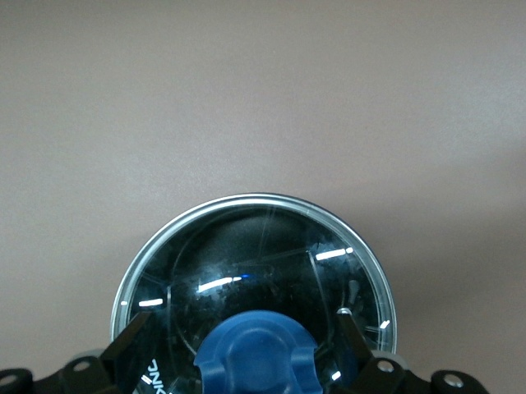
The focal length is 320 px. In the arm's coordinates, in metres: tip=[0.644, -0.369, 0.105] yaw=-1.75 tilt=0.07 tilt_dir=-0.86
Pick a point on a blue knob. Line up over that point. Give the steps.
Blue knob: at (256, 361)
Spot straight below the gripper: (245, 320)
Offset right in the image ≈ 0.005 m
Offset up in the image ≈ -0.007 m
Image right, in the arm's axes = (cos(yaw), sin(yaw)) = (cos(-1.75), sin(-1.75)) = (-0.178, -0.984)
Image up, in the arm's axes = (-sin(yaw), cos(yaw)) = (0.984, -0.178)
Move = offset right × image right + offset up × image up = 0.005 × (-0.178, -0.984) + (-0.007) × (0.984, -0.178) = (-0.008, -0.004) m
New position = tip + move = (0.644, -0.369) + (-0.008, -0.004) = (0.636, -0.373) m
Length of the move = √((-0.008)² + (-0.004)²) = 0.009 m
Already lined up (within 0.02 m)? 0.009 < 0.02, so yes
